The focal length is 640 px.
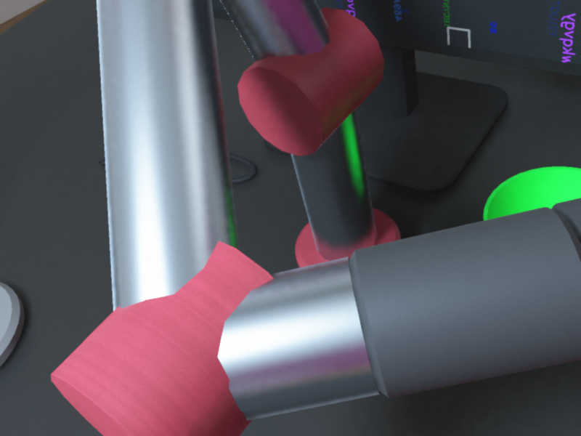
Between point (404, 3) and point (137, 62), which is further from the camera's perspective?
point (404, 3)

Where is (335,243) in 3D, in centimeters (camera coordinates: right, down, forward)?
(3.5, 2.0, 49.5)

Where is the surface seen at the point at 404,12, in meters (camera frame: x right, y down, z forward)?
(0.100, -0.180, 0.566)

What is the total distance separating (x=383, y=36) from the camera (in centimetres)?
59.8

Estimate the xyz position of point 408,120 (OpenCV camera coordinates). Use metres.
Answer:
(0.121, -0.099, 0.660)

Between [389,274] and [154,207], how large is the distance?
0.09 meters

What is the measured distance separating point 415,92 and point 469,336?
48.9cm

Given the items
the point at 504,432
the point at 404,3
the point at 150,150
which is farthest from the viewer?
the point at 404,3

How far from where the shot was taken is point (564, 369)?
44.7 centimetres

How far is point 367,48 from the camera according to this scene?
408mm

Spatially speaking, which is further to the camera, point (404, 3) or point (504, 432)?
point (404, 3)

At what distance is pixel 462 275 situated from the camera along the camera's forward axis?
21.1 cm

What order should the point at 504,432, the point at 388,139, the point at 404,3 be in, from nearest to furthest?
the point at 504,432 < the point at 404,3 < the point at 388,139

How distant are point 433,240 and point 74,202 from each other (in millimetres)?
551

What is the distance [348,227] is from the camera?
1.585 ft

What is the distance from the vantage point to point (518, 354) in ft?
0.69

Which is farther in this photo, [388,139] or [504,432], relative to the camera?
[388,139]

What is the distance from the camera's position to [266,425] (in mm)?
464

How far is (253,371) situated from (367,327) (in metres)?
0.04

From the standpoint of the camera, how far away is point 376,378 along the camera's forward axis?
0.22 meters

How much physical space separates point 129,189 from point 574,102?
536 mm

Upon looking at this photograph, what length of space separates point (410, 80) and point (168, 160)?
44.9 centimetres

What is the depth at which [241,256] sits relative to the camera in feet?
0.78
